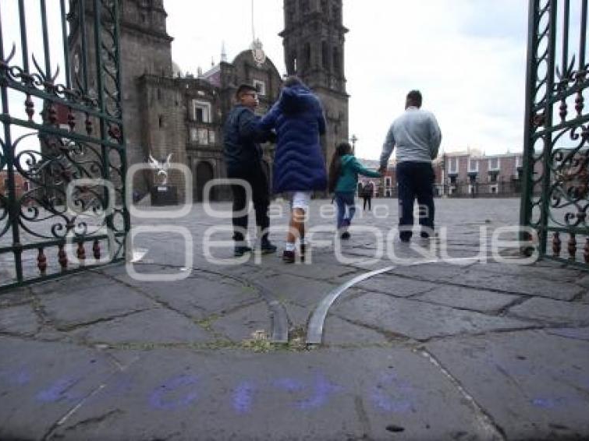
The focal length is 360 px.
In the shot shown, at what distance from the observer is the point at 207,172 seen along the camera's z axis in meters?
33.2

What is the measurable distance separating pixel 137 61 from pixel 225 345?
3123cm

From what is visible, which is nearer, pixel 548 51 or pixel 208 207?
pixel 548 51

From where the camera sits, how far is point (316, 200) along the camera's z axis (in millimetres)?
32303

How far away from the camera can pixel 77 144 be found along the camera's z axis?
2922 millimetres

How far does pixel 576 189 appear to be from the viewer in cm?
259

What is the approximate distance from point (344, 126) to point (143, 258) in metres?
41.2

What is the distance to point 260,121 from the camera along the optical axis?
11.0 ft

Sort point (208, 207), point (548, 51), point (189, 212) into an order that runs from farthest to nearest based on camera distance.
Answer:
point (208, 207), point (189, 212), point (548, 51)

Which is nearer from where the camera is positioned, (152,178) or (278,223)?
(278,223)

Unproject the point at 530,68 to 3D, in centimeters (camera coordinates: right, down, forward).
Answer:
(206, -133, 321)

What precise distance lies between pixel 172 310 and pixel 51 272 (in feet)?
5.40

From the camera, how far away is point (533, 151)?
3.19 metres

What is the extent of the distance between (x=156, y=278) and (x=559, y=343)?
2335mm

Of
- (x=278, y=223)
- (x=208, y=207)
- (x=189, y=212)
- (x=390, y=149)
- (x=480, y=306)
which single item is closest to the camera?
(x=480, y=306)

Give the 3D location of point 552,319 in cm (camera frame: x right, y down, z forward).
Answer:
(114, 44, 162)

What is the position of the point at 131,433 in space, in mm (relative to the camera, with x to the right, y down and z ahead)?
(-412, 539, 906)

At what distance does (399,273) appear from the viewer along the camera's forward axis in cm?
260

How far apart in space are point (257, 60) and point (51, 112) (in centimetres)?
3800

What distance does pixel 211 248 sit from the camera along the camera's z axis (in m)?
4.01

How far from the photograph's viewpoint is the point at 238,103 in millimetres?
3549

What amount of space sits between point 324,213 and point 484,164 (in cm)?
5550

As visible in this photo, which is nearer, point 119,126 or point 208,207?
point 119,126
